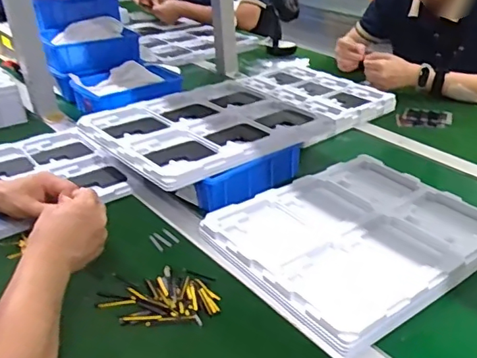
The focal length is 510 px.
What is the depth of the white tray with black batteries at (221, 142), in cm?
81.9
